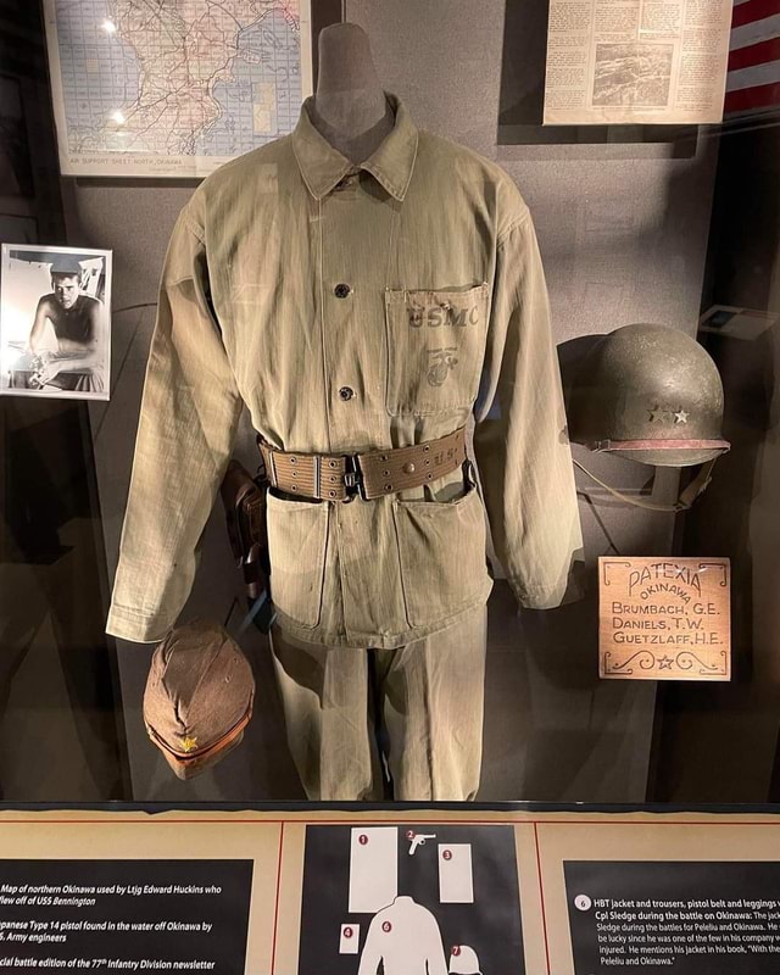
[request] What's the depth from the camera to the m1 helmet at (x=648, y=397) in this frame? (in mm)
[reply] 1718 mm
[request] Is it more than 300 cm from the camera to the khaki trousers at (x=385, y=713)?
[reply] No
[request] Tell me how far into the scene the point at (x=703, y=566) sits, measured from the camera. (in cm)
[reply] 175.5 cm
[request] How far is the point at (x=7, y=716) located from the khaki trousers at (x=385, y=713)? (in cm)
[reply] 59.0 cm
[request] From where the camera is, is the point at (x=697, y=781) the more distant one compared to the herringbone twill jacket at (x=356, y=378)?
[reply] Yes
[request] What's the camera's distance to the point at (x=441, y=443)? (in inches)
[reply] 62.8 in
